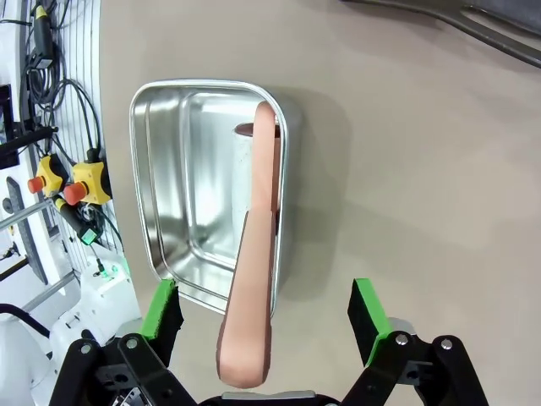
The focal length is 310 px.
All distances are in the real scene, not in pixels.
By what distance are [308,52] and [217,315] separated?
0.966 feet

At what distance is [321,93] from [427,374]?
18.2 cm

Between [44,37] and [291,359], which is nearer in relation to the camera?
[291,359]

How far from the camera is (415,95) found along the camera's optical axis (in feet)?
0.577

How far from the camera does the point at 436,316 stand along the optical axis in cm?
22.9

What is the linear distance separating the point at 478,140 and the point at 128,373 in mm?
226

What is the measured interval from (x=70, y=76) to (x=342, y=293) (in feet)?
2.166

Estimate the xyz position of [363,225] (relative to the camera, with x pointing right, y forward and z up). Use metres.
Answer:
(0.070, 0.228, -0.012)

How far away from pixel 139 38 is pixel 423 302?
0.353 m

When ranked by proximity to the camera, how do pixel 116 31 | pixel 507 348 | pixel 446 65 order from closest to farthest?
pixel 446 65 → pixel 507 348 → pixel 116 31

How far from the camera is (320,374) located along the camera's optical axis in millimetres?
316

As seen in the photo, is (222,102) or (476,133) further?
(222,102)

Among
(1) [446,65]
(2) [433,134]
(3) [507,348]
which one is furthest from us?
(3) [507,348]

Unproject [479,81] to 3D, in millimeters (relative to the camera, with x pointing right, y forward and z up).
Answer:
(134, 153, 82)

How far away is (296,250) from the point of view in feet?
0.861

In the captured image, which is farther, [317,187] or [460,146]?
[317,187]

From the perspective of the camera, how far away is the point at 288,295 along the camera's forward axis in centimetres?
28.7

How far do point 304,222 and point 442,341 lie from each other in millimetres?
167

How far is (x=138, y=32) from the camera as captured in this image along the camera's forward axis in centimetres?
24.1

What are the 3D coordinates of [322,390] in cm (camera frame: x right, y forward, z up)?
(6.3, 32.8, -22.2)

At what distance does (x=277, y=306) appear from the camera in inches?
11.73

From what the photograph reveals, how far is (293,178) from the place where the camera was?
23.7cm

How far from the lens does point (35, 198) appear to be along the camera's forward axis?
72.0cm
